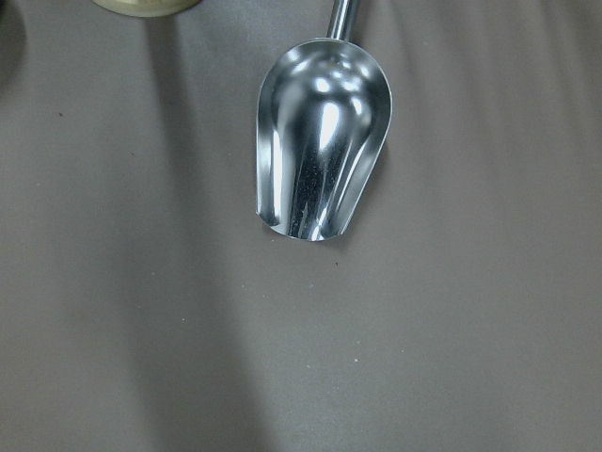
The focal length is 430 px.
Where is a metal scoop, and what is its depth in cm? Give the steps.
Position in the image: (320, 151)
Opposite edges: (324, 38), (324, 239)
Size in pixels = 239 − 38 = 201 px
Actual size ≈ 14.9 cm
Distance from the camera = focal length × actual size ÷ size in pixels = 430 × 14.9 ÷ 201 = 31.9 cm
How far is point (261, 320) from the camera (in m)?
0.350
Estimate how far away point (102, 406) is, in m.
0.346
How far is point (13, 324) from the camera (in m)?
0.345
